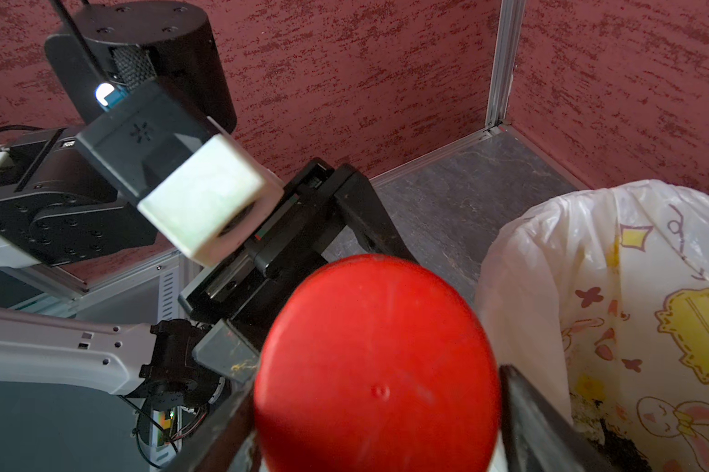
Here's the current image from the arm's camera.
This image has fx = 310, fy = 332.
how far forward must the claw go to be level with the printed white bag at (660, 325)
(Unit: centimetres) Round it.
approximately 13 cm
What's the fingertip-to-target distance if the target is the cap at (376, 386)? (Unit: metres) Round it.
approximately 0.02 m
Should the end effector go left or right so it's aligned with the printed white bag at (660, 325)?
right
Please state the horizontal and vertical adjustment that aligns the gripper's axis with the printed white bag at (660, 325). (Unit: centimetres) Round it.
23 cm to the right, then 10 cm down
